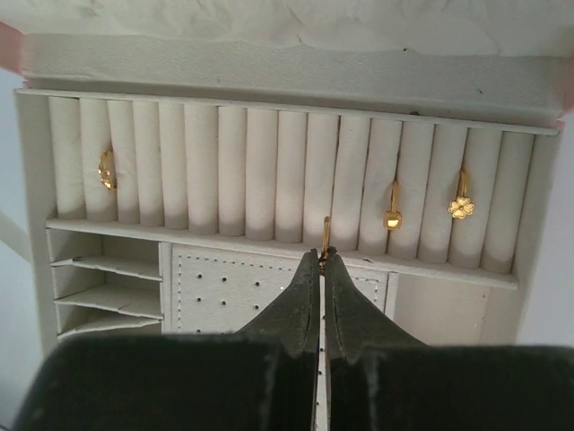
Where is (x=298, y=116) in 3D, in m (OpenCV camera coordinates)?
(0.005, -0.042, 0.164)

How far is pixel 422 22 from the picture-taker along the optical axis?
10.8 cm

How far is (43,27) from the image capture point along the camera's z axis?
6.37 inches

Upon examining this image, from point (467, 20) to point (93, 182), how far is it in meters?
0.175

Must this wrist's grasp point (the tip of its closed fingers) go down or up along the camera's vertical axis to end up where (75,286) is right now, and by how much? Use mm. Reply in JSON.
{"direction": "down", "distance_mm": 20}

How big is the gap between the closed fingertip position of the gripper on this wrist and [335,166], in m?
0.042

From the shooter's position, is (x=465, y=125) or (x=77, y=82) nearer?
(x=465, y=125)

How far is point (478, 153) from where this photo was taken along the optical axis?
148mm

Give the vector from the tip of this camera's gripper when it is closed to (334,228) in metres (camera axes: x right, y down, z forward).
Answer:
(0.007, -0.011, 0.022)

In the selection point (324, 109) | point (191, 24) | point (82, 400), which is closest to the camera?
point (82, 400)

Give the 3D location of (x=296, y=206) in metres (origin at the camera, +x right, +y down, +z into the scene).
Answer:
(0.005, -0.004, 0.173)

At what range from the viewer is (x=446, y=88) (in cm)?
13.3

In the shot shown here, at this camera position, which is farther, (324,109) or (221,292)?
(221,292)

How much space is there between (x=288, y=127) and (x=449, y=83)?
6.7 centimetres

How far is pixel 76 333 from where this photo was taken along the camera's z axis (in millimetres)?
214

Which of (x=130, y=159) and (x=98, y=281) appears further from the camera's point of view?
(x=98, y=281)

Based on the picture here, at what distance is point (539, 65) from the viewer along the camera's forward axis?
12.4cm

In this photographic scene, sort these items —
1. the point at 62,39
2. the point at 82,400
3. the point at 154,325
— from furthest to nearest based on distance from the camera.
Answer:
the point at 154,325
the point at 62,39
the point at 82,400

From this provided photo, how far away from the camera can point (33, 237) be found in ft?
0.639

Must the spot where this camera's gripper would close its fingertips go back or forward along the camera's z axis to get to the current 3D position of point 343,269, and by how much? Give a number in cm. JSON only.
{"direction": "back", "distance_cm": 2.8}

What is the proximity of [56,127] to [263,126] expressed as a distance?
0.099m

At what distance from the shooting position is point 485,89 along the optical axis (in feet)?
0.426

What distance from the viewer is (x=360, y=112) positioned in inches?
5.66

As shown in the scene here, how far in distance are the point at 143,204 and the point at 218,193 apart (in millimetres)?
38

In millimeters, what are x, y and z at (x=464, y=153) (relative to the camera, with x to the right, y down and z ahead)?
(72, -26, 151)

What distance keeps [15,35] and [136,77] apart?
0.054 metres

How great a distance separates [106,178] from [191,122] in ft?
0.169
